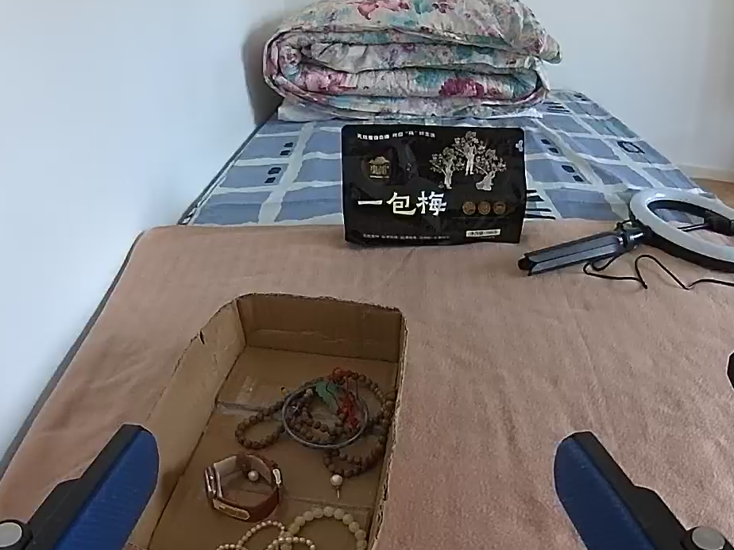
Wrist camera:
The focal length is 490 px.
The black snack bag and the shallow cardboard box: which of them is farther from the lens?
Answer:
black snack bag
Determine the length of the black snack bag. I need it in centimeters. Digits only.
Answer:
23.3
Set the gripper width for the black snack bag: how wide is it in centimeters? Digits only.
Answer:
14.6
